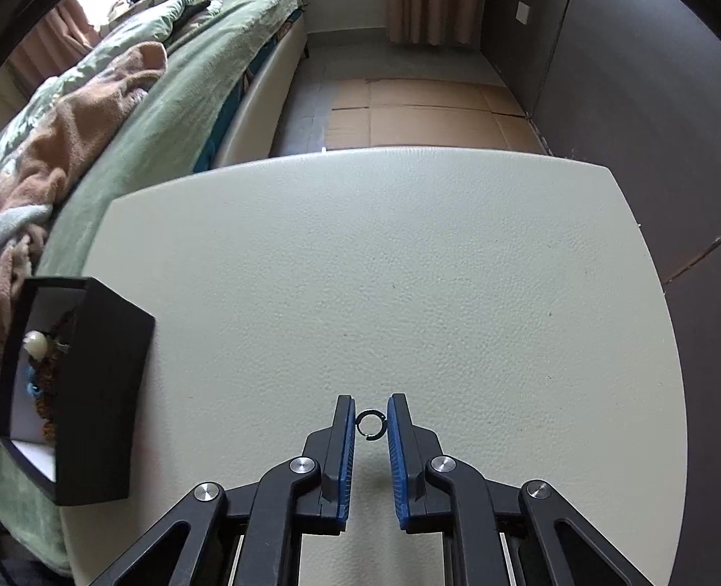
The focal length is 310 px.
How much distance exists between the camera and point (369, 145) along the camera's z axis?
83.6 centimetres

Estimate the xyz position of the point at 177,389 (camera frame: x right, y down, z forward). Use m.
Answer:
(-0.100, 0.050, 0.143)

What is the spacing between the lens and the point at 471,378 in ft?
0.44

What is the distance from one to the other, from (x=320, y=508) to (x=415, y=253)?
131mm

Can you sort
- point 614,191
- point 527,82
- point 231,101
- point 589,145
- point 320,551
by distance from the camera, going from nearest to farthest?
1. point 320,551
2. point 614,191
3. point 231,101
4. point 589,145
5. point 527,82

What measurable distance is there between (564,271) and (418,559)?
16.8cm

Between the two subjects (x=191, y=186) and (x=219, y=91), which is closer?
(x=191, y=186)

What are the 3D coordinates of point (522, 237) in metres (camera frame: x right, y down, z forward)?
(0.093, -0.034, 0.162)

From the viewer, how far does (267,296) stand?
0.529 feet

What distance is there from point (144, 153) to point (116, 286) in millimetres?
197

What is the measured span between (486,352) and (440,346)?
23 mm

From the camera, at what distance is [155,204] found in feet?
0.67

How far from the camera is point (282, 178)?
196 mm

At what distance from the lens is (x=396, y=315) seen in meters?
0.15

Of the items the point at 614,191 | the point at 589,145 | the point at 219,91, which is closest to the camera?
the point at 614,191

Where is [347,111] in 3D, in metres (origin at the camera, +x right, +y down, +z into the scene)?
(-0.046, -0.608, 0.922)

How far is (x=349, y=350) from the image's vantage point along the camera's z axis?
0.478ft

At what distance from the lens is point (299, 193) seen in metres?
0.19

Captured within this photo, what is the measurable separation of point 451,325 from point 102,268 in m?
0.26

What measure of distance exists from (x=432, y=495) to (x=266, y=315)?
0.391 feet

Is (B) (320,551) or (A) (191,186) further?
(A) (191,186)

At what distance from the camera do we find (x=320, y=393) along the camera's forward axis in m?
0.14
